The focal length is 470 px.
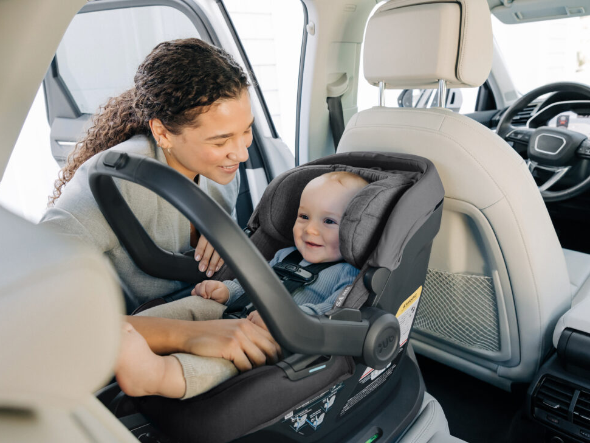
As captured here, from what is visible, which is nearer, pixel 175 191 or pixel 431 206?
pixel 175 191

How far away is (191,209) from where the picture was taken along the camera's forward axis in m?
0.63

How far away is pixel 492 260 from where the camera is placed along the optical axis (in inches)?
54.5

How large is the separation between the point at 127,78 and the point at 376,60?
2419mm

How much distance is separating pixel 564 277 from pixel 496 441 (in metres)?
0.59

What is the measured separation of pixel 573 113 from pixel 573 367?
146cm

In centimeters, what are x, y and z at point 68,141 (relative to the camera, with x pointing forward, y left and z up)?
(305, 150, 53)

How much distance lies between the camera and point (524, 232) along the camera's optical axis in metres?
1.31

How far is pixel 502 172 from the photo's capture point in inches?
50.9

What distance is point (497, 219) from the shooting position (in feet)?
4.28

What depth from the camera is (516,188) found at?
1.30m

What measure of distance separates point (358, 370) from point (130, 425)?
0.51m

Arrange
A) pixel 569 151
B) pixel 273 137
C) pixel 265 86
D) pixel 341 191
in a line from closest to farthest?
pixel 341 191 < pixel 569 151 < pixel 273 137 < pixel 265 86

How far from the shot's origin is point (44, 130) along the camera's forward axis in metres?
3.18

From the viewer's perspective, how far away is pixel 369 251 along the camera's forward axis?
3.87 feet

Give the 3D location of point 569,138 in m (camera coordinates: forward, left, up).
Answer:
(2.06, -1.20, 0.36)

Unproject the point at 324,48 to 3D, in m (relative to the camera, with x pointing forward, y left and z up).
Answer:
(2.26, -0.14, 0.84)

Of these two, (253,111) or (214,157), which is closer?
(214,157)

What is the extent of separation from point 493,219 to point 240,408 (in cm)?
87

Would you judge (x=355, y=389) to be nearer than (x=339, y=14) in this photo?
Yes

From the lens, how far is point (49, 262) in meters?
0.25

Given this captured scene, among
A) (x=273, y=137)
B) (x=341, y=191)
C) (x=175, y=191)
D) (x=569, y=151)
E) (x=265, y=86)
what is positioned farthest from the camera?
(x=265, y=86)

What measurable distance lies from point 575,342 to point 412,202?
0.65 meters
